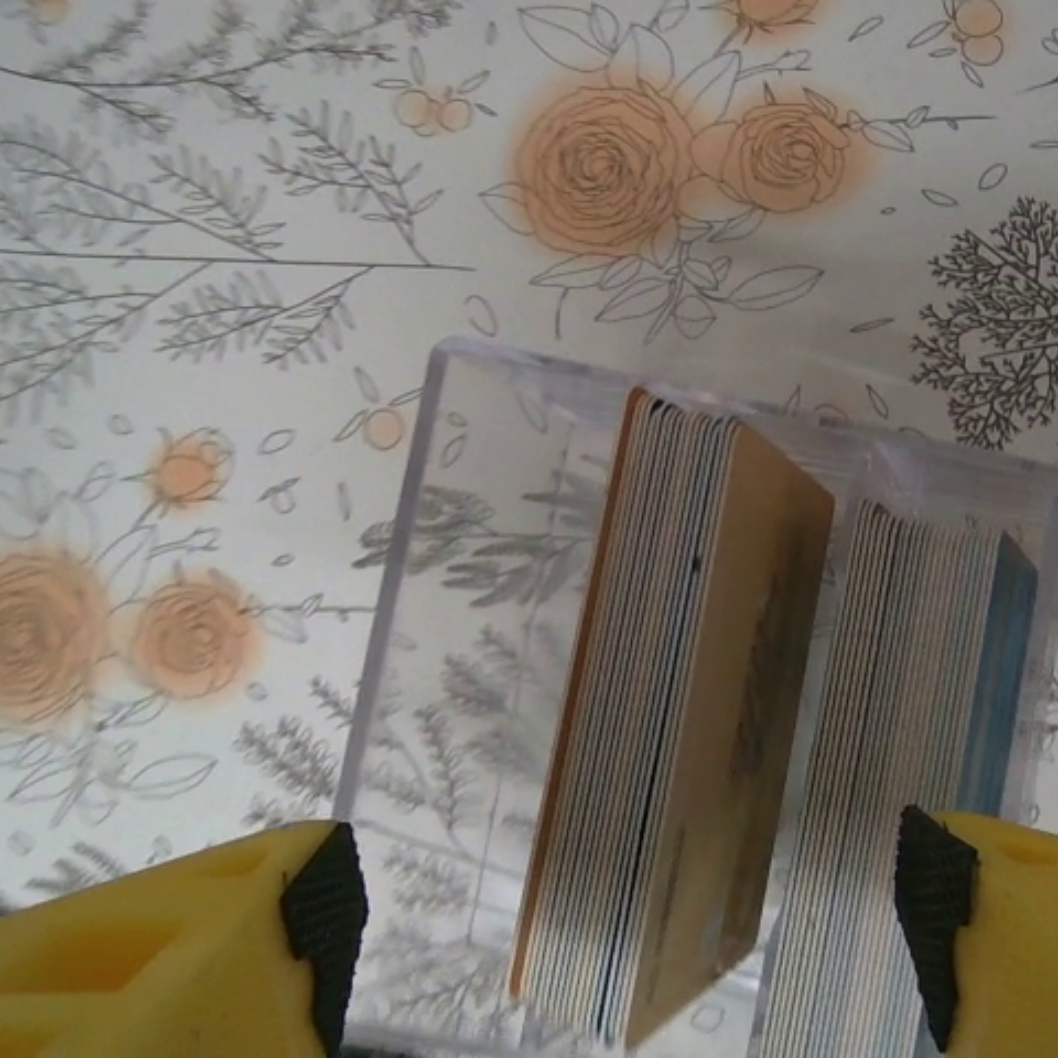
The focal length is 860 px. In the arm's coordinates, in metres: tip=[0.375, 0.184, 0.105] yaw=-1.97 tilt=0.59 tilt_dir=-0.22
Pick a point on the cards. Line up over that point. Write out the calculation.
Cards: at (671, 728)
Where the gripper would land: (646, 819)
Error right in the image ≈ 0.003 m
Error up in the image ≈ 0.012 m
Image right, in the arm's axes = (cos(yaw), sin(yaw)) = (cos(-1.97), sin(-1.97)) = (-0.389, -0.921)
Image up, in the arm's axes = (-sin(yaw), cos(yaw)) = (0.921, -0.389)
Move = error right × image right + error up × image up = 0.003 × (-0.389, -0.921) + 0.012 × (0.921, -0.389) = (0.010, -0.007) m
New position = tip + move = (0.375, 0.184) + (0.010, -0.007) = (0.385, 0.177) m
Length of the move = √(0.010² + (-0.007)²) = 0.012 m
Lined up already (within 0.02 m)? 0.012 < 0.02, so yes
